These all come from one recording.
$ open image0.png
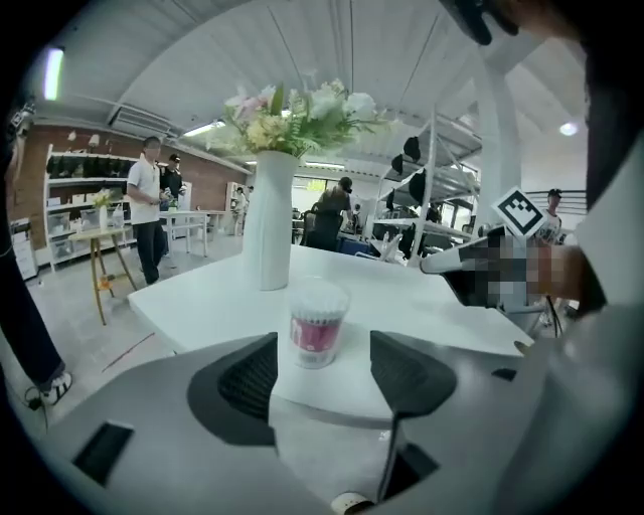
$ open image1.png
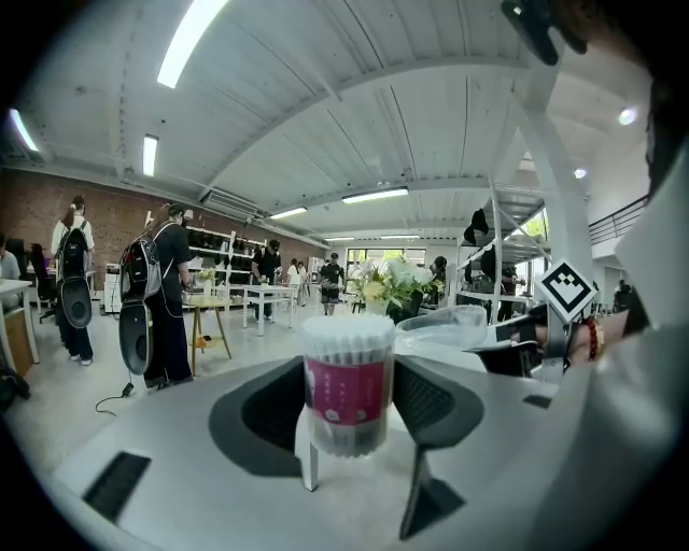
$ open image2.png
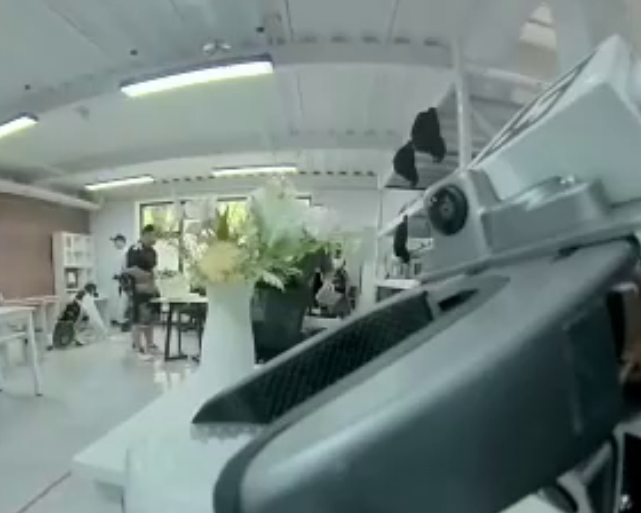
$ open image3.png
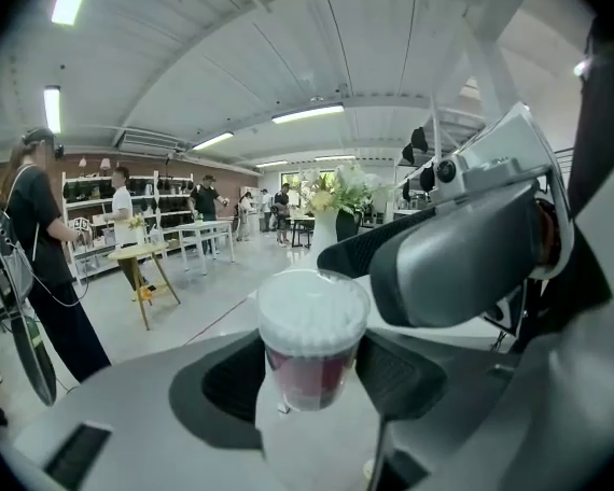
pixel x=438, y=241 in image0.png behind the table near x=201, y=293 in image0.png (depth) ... 1.90 meters
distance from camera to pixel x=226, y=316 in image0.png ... 0.18 meters
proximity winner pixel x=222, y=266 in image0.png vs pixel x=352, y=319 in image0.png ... pixel x=352, y=319 in image0.png
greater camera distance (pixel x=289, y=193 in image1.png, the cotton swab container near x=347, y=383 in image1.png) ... pixel x=289, y=193 in image1.png
